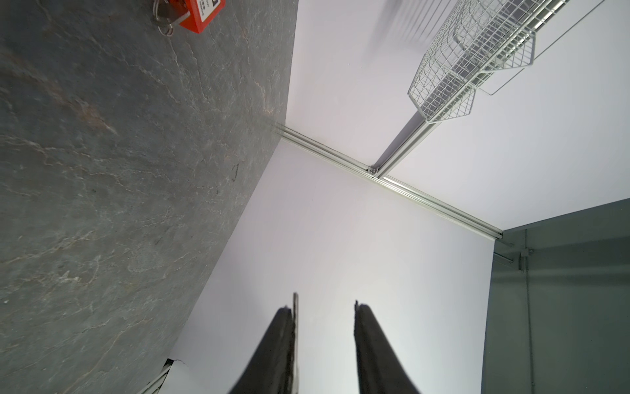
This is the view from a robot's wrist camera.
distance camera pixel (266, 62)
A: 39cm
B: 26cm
A
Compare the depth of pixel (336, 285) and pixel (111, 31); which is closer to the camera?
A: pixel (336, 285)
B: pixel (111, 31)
B
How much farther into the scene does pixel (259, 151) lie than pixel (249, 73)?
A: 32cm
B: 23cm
B
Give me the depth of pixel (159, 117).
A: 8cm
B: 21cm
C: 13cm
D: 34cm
B
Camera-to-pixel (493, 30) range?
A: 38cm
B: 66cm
A
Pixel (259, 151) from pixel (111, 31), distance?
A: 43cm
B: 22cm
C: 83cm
A
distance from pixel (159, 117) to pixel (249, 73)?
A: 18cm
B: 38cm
A
